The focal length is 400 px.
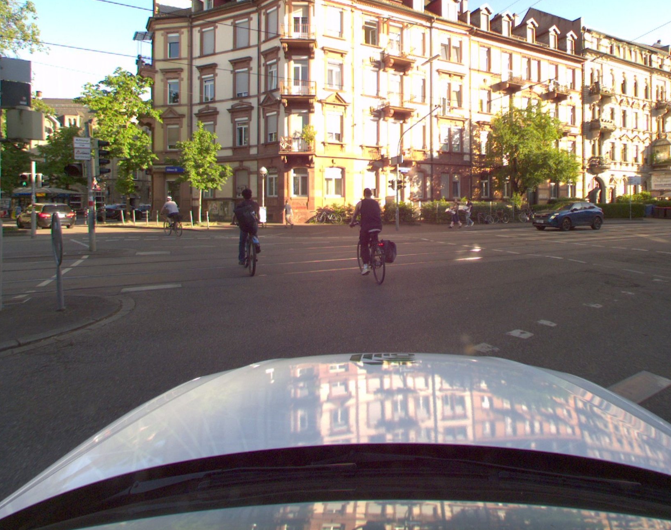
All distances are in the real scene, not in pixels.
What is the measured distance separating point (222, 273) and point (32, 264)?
5.13m

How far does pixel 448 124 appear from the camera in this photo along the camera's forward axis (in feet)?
97.0

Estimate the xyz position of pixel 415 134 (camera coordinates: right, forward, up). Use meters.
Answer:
(6.25, 28.98, 9.86)

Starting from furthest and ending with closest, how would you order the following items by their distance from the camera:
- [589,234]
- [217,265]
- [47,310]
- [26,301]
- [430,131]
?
1. [430,131]
2. [589,234]
3. [217,265]
4. [26,301]
5. [47,310]

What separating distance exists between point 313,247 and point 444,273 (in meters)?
6.35

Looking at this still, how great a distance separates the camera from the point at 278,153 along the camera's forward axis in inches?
1044

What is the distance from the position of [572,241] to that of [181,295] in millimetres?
14146

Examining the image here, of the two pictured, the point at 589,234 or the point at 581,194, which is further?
the point at 581,194

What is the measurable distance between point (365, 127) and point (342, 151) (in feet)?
8.68

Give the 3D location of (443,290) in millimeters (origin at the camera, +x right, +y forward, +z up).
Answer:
(1871, 6751, -421)

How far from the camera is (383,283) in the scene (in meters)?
7.12

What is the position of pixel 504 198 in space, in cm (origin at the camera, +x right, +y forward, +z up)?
(1503, 3322, 574)

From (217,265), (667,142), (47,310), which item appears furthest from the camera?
(667,142)

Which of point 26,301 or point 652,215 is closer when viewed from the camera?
point 26,301

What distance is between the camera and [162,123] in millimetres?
31485

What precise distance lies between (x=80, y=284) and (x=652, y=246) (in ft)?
53.1

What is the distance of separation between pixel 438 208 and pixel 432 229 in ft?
11.7

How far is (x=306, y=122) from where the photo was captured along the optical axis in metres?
25.9

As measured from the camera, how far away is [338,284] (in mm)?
7231

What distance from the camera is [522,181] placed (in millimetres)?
27379

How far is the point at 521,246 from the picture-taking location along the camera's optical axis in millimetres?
13259

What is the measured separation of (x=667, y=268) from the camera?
8.65 meters

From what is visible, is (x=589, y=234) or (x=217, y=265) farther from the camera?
(x=589, y=234)
